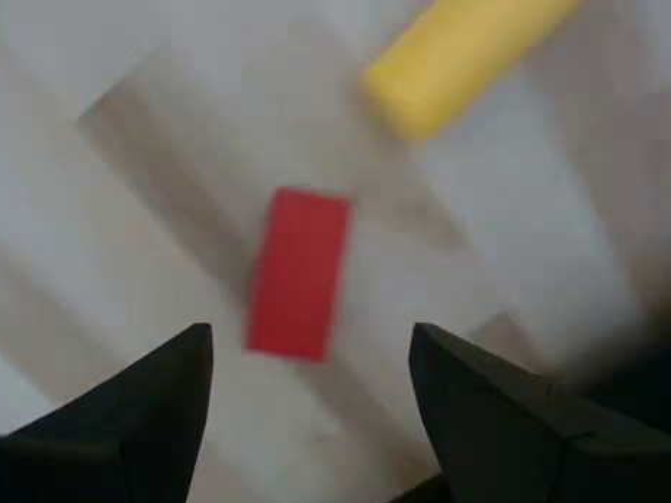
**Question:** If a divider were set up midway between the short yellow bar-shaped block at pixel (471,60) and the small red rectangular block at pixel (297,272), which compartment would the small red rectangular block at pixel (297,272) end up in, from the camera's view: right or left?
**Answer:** left

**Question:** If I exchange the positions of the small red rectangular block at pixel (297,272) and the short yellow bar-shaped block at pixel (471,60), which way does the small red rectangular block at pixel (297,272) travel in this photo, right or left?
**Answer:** right

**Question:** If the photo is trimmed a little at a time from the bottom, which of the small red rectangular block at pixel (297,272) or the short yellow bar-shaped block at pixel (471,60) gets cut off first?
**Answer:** the small red rectangular block

